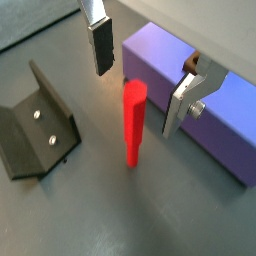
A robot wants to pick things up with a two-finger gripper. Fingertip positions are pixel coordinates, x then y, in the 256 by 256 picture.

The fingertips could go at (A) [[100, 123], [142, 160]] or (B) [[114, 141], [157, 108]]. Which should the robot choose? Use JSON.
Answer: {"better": "B", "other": "slips"}

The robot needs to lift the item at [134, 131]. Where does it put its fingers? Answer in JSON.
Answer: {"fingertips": [[113, 118], [154, 120]]}

